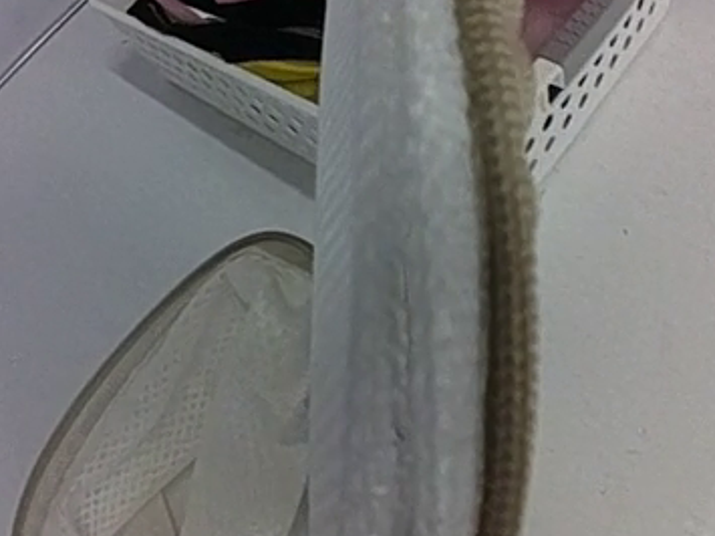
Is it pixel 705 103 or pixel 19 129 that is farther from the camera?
pixel 19 129

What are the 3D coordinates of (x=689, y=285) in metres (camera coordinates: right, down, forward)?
(0.140, 0.008, 0.268)

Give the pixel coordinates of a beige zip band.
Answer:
(500, 220)

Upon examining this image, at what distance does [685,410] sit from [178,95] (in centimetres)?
35.1

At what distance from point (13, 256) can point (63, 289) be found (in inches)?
2.46

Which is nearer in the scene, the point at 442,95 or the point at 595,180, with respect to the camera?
the point at 442,95

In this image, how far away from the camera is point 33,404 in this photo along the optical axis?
35.1 centimetres

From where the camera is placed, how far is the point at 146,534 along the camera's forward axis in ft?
0.709

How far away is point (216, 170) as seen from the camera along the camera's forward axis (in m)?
0.386

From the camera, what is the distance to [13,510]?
0.321 m

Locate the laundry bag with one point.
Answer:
[399,260]

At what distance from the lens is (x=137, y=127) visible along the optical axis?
43.0cm

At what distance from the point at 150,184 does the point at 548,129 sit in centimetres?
23.6

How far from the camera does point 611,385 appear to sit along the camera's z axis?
26.1 cm

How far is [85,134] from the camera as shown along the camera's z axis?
1.468 feet

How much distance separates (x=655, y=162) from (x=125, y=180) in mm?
304

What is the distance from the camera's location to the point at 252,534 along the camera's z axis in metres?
0.207

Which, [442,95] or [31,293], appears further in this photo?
[31,293]

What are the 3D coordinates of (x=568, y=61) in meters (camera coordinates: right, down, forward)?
(0.079, -0.076, 0.241)
